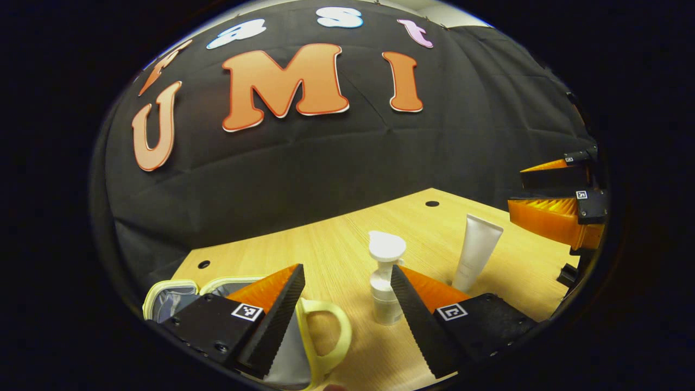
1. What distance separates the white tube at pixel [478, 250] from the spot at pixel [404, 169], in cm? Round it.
About 53 cm.
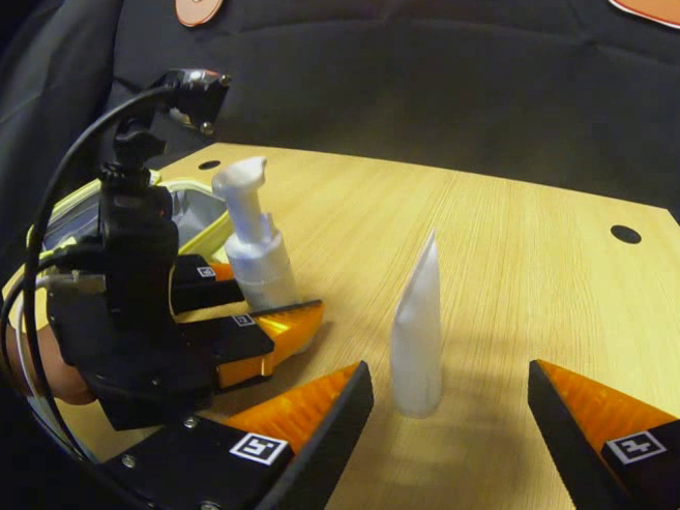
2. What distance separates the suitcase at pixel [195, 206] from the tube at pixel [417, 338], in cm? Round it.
About 42 cm.
